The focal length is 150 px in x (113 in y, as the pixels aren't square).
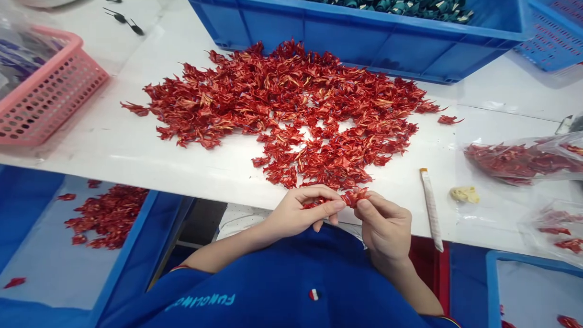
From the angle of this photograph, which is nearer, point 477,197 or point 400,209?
point 400,209

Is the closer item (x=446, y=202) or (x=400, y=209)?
(x=400, y=209)

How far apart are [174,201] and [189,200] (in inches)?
1.57

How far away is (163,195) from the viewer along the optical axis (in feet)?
1.422

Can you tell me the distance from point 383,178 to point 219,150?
330 millimetres

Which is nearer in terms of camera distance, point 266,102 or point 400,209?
point 400,209

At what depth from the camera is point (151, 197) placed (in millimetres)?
399

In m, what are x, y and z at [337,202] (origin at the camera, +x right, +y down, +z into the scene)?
(0.057, 0.063, 0.179)

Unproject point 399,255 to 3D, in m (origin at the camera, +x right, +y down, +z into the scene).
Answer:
(0.129, 0.144, 0.168)

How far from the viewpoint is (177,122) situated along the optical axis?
29.6cm

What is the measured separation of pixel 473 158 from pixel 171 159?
59.6 cm

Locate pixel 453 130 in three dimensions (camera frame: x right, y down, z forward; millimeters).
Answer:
(355, -98, 300)

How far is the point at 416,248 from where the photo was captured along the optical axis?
0.409m

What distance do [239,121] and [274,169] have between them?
5.43 inches

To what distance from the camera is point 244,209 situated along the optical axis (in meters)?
0.356

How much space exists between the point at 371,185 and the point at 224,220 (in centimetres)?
35.4

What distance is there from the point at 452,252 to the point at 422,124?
403 mm

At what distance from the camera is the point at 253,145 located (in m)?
0.310

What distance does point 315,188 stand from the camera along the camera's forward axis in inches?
7.78

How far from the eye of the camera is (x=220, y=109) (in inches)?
11.69

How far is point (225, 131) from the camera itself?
309 mm
